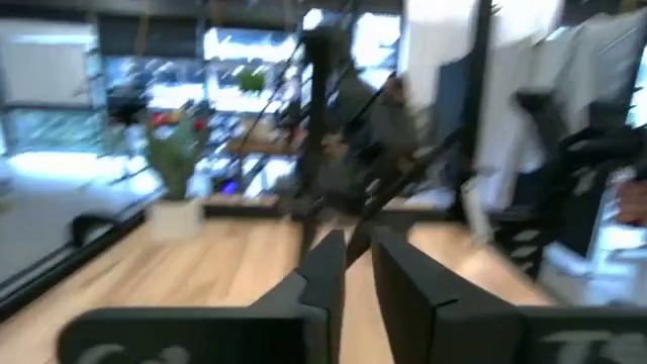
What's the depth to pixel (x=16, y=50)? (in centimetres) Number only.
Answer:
357
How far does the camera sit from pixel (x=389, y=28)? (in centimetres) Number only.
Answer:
332
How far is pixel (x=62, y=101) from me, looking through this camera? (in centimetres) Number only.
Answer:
367
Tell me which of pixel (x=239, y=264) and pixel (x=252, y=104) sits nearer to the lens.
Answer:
pixel (x=239, y=264)
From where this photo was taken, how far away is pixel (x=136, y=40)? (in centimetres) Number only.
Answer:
346
